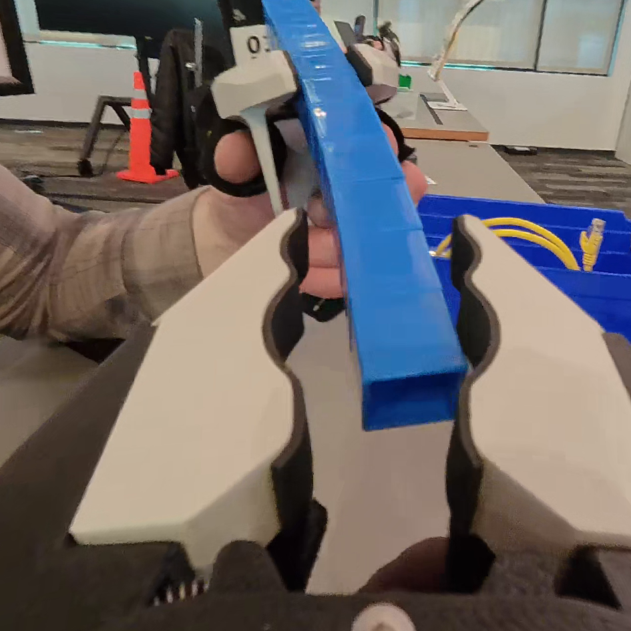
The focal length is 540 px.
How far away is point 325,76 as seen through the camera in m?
0.171

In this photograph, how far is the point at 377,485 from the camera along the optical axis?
0.375 m

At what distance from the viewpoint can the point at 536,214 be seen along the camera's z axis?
62.2 centimetres

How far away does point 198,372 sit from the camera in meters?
0.088

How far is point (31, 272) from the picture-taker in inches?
17.14

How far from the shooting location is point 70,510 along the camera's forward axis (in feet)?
0.232

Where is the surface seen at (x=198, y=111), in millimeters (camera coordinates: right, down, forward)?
(-49, -90, 235)

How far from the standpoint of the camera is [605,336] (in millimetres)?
87

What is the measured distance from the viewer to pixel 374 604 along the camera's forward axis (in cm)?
5.5

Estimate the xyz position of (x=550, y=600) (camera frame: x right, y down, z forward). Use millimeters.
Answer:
(24, 28, 53)

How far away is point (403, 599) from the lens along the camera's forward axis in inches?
2.16
